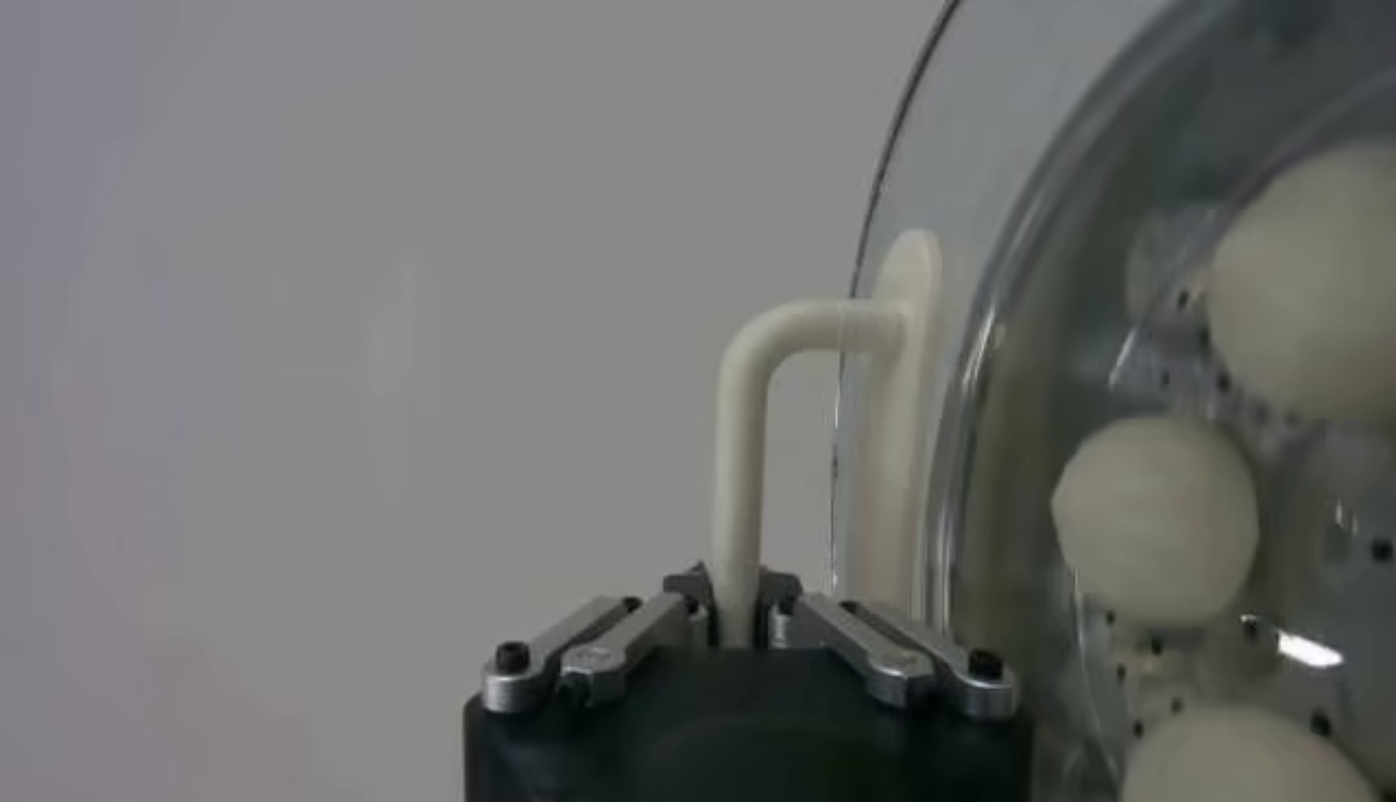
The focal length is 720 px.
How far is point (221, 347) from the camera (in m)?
0.519
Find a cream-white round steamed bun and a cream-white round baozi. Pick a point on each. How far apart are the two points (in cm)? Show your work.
Cream-white round steamed bun: at (1157, 519), depth ≈ 23.7 cm
Cream-white round baozi: at (1229, 752), depth ≈ 20.4 cm
Gap in the image plane ≈ 6.2 cm
Depth gap = 23.7 - 20.4 = 3.3 cm
Total distance = √(gap in the image plane² + depth gap²) = √(6.2² + 3.3²) = 7.0 cm
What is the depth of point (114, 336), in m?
0.512
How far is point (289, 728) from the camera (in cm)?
58.5
